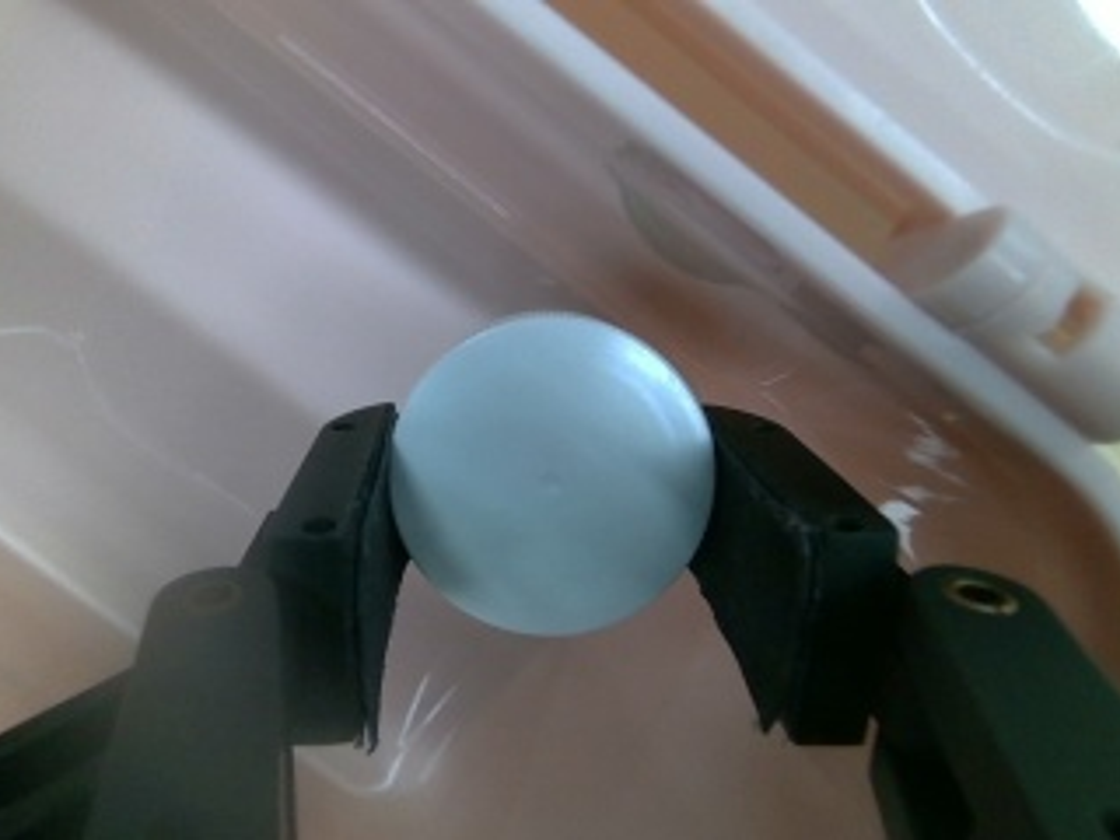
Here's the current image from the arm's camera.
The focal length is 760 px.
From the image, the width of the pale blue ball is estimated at 38 millimeters.
